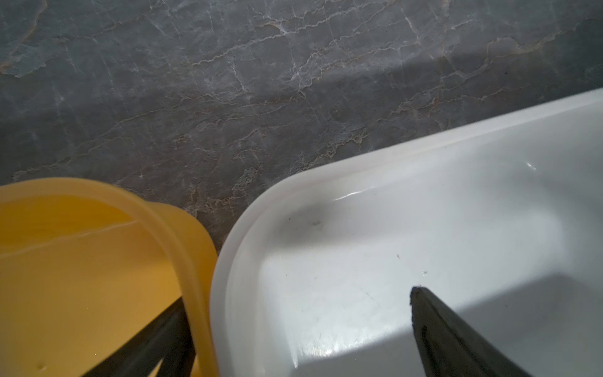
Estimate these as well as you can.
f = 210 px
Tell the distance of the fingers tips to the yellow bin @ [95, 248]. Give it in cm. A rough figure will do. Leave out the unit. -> 14
